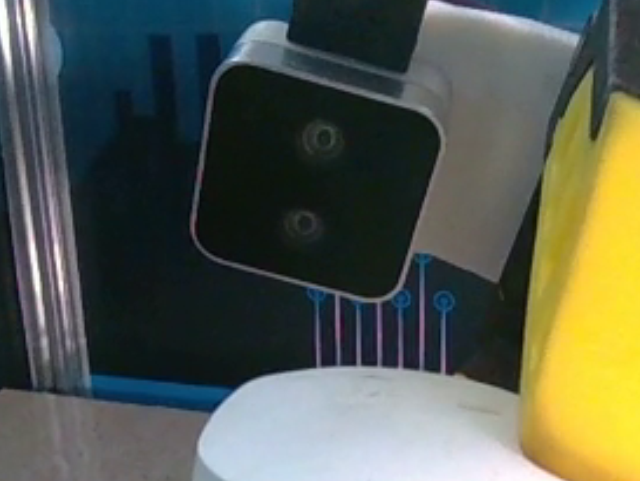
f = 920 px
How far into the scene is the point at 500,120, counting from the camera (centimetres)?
16.7 cm.

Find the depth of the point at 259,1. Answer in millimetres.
735 mm.

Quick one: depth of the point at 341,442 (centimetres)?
7.7 cm.

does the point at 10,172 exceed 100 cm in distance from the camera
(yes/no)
No.

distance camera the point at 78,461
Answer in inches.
26.7 in.

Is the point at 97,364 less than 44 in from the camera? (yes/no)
Yes.

